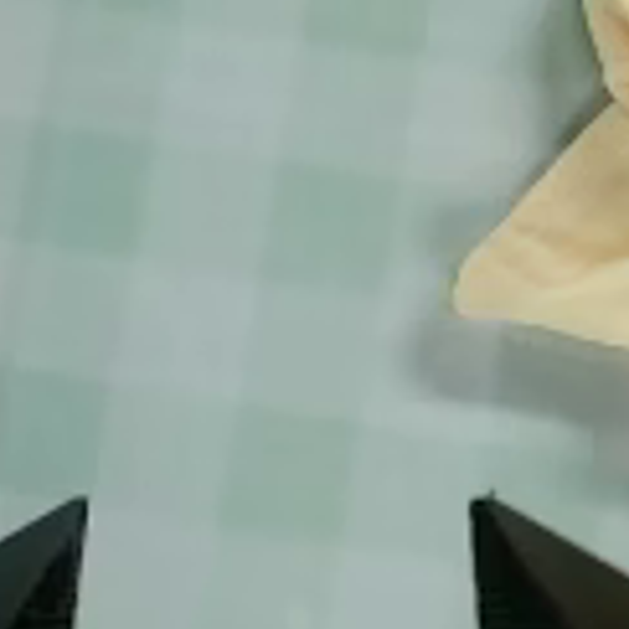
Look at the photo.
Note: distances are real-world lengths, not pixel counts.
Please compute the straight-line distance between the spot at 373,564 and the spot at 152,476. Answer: 7.5 cm
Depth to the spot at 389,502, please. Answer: 37.4 cm
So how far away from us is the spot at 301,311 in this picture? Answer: 37.9 cm
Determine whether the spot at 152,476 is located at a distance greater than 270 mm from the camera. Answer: yes
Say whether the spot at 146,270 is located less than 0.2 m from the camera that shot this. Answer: no
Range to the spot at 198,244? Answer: 38.0 cm
